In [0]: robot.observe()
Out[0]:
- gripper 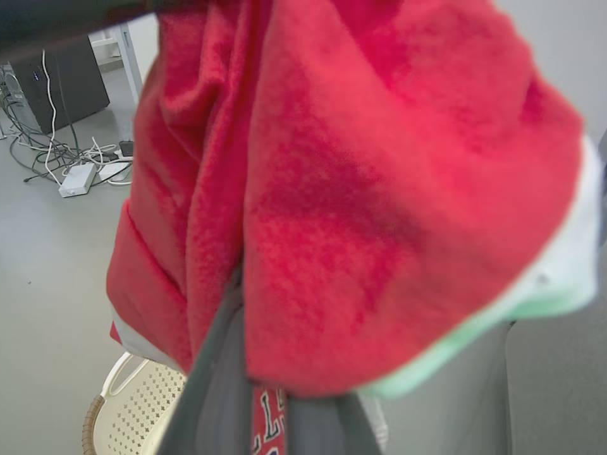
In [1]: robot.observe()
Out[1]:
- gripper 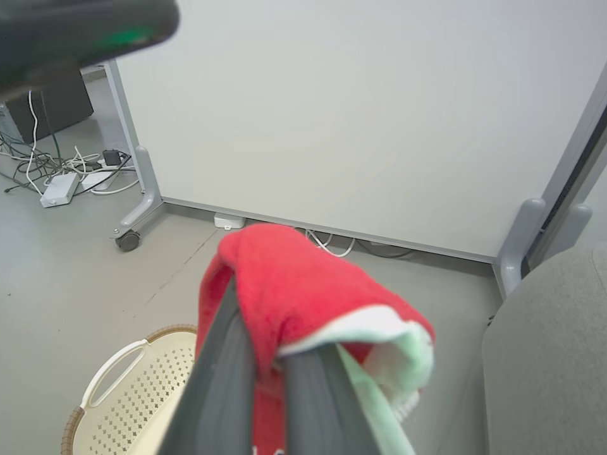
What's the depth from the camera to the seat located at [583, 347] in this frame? 0.301 m
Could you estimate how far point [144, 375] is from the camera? 0.457 m
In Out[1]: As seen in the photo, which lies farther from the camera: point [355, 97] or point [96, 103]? point [96, 103]
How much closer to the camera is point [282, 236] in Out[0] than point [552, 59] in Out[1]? 0.435 m
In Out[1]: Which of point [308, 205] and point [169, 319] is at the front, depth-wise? point [169, 319]
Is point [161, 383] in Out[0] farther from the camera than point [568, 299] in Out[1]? yep
